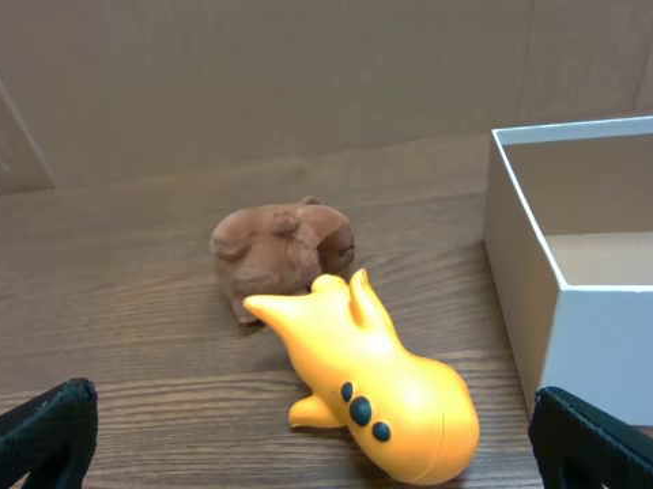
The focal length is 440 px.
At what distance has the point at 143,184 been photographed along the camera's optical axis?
61.3 cm

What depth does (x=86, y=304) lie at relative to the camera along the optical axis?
40.2 cm

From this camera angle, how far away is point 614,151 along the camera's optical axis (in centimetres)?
33.2

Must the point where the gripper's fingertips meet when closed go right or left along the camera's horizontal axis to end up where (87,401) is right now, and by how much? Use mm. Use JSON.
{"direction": "left", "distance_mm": 47}

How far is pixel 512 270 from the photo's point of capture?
0.936ft

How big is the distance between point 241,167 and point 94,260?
22.7 centimetres

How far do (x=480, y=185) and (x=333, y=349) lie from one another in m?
0.303

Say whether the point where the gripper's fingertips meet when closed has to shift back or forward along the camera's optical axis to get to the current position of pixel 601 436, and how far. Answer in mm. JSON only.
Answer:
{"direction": "back", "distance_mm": 20}

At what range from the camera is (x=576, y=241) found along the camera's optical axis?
372mm

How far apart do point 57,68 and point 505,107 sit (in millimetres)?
578

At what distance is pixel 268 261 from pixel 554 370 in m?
0.192

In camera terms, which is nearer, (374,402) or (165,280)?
(374,402)

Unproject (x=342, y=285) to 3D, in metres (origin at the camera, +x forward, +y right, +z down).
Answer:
(0.279, 0.010, 0.026)

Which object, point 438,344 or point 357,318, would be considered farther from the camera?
point 438,344

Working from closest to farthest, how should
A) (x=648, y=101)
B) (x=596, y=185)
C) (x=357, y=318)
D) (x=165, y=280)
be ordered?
(x=357, y=318), (x=596, y=185), (x=165, y=280), (x=648, y=101)

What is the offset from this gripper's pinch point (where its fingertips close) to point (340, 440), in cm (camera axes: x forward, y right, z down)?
(16.2, 1.1, 8.1)

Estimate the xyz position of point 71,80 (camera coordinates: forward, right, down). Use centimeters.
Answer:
(56.1, -33.0, -21.2)

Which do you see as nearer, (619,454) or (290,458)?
(619,454)

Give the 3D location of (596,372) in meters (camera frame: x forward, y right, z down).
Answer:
(0.217, 0.132, 0.063)

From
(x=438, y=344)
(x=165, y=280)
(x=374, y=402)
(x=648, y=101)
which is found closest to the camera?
(x=374, y=402)

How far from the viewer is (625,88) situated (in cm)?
56.2

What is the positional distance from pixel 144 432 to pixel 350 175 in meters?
0.357

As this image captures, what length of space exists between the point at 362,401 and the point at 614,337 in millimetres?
118

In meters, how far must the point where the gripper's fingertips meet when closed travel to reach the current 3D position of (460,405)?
0.136

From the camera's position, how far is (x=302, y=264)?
329 millimetres

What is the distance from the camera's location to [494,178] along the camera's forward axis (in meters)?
0.342

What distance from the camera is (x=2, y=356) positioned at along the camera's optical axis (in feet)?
1.183
